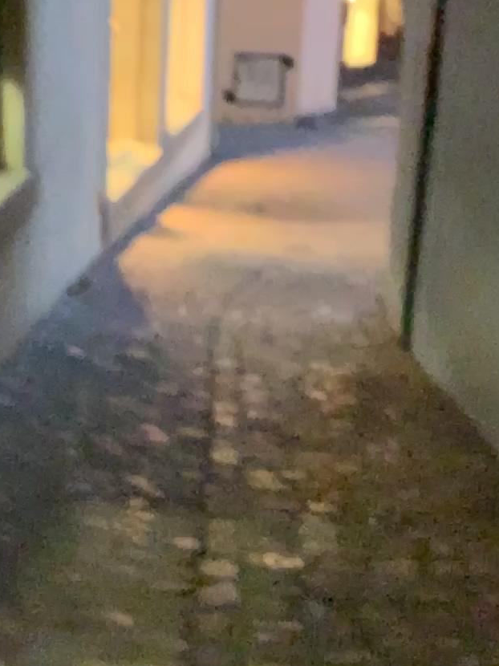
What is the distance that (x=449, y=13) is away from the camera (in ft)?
14.5

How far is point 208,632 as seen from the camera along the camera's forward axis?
2.69 metres

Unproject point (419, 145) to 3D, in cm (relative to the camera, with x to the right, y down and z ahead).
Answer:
(64, -70, 490)

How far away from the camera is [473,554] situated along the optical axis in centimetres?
313

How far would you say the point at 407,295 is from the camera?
494 cm

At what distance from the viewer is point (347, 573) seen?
301 cm

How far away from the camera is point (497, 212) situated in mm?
3792

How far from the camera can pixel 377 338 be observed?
16.5 ft

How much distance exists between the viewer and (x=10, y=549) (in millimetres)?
2984

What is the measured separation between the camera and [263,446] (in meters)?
3.83
